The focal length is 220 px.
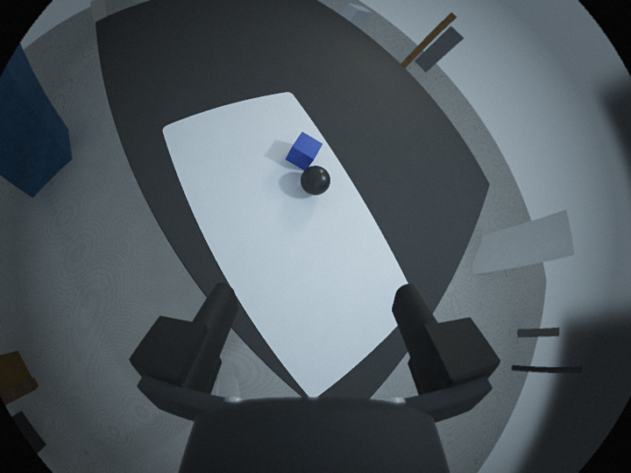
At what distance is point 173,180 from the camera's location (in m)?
0.23

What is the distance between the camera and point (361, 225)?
1.052 feet

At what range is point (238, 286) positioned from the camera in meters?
0.24

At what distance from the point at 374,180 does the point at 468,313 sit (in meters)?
1.72

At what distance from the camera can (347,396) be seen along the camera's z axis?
0.25 meters

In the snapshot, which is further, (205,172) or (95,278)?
(95,278)

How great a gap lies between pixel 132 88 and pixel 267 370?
1.03 meters

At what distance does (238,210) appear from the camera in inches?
10.11

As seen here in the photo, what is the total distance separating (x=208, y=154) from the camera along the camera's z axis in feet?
0.84

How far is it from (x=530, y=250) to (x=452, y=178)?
138.7 cm

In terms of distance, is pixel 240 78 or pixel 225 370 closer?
pixel 240 78

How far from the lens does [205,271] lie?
8.93 inches

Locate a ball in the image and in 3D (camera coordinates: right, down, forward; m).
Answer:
[315, 180], at (0.001, -0.069, 0.265)

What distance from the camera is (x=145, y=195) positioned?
0.21 metres

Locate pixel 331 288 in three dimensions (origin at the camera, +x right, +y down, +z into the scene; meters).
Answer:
(0.021, 0.068, 0.280)

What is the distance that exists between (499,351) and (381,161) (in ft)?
8.81

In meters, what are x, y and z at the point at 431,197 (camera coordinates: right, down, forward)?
(0.242, -0.081, 0.409)

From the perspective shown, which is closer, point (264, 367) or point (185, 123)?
point (185, 123)

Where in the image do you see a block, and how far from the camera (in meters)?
(303,151), 0.271 meters
